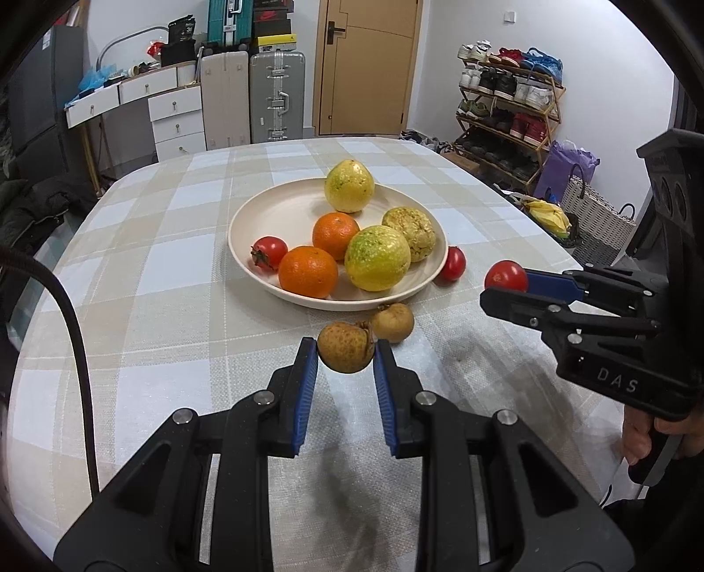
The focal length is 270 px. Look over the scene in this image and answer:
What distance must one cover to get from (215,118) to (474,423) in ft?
7.661

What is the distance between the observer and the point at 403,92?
256.9 cm

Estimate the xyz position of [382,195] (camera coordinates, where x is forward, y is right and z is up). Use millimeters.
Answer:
(368, 52, 114)

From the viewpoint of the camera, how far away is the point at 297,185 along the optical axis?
37.3 cm

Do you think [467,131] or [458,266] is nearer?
[458,266]

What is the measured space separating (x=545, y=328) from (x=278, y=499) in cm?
18.7

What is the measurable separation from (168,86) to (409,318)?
7.882 ft

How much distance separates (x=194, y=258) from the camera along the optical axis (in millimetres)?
267

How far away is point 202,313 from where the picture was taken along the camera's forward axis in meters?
0.218

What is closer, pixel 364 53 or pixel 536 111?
pixel 536 111

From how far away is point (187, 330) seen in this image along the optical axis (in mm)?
201

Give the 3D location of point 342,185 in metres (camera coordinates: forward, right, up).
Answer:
(0.333, -0.004, 0.116)

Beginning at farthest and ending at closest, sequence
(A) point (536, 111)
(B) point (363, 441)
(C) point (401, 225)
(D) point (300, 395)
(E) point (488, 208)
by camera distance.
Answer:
(A) point (536, 111)
(E) point (488, 208)
(C) point (401, 225)
(B) point (363, 441)
(D) point (300, 395)

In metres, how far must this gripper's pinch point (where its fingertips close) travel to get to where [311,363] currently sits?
0.030

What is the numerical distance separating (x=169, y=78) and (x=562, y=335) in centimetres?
248.9

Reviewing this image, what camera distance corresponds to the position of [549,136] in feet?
4.341

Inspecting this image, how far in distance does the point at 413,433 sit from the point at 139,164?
2.908m

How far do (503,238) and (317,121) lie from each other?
271.8 centimetres

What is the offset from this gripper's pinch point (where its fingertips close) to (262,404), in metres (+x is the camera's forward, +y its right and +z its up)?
(-0.058, -0.025, -0.004)

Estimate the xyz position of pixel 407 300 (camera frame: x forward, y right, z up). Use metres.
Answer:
(0.243, 0.057, -0.022)

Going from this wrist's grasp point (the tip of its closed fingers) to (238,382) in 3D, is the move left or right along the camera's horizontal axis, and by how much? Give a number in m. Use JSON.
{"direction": "left", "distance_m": 0.078}

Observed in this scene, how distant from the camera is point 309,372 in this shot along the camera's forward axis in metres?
0.097

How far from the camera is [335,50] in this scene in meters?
1.991

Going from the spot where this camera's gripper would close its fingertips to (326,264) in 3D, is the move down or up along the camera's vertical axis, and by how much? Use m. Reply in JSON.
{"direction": "up", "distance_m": 0.045}

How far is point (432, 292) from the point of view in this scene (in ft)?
0.832

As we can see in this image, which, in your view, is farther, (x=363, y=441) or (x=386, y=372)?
(x=363, y=441)

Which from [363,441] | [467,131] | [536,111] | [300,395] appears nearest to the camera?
[300,395]
